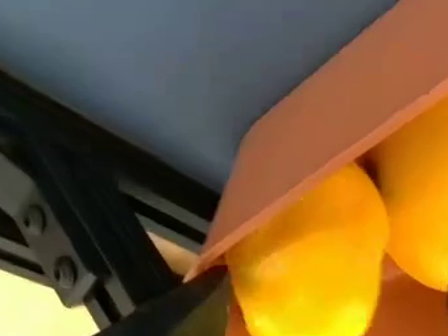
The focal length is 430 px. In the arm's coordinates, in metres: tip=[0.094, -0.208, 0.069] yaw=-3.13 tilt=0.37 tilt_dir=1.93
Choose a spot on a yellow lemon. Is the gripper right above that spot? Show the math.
Yellow lemon: at (305, 274)
Spot straight below the gripper: (325, 284)
Offset right in the picture ≈ -0.006 m
Offset up in the picture ≈ 0.004 m
Picture right, in the arm's axes = (cos(yaw), sin(yaw)) = (cos(-3.13), sin(-3.13)) = (-1.000, -0.012)
Picture up, in the arm's axes = (-sin(yaw), cos(yaw)) = (0.012, -1.000)
Move = offset right × picture right + offset up × picture up = -0.006 × (-1.000, -0.012) + 0.004 × (0.012, -1.000) = (0.006, -0.004) m
Goal = tip + move = (0.094, -0.208) + (0.006, -0.004) = (0.100, -0.212) m
Length of the move = √(0.006² + (-0.004)²) = 0.007 m
Lined up (within 0.02 m)? 0.007 < 0.02, so yes
